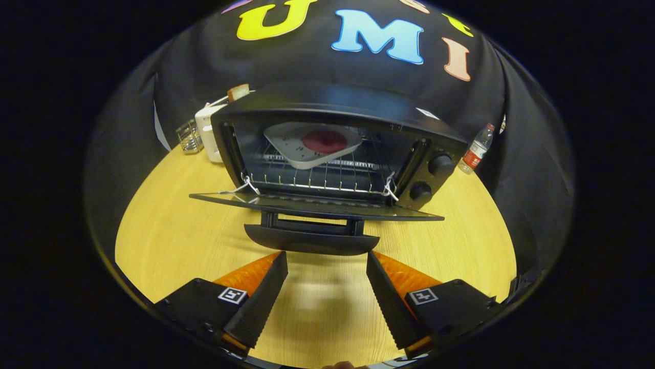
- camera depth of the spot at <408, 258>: 20.5 centimetres.
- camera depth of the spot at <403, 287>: 7.7 centimetres.
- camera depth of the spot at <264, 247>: 20.3 centimetres.
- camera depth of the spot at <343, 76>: 47.4 centimetres.
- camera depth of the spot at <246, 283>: 8.0 centimetres.
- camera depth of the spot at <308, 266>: 18.8 centimetres.
